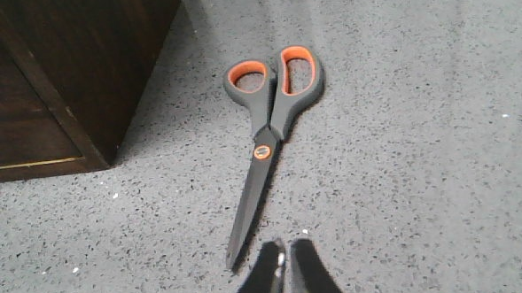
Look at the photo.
how far is the scissors at (266, 127) in front of gripper along the direction its pointing
(Unit: mm) Use a full sentence. Answer: Measured along the approach axis, the fingertips are short of the scissors at (266, 127) by 185 mm.
How far sideways must you move the gripper to be aligned with the scissors at (266, 127) in mm? Use a full sentence. Answer: The side offset from the fingertips to the scissors at (266, 127) works out to 12 mm left.
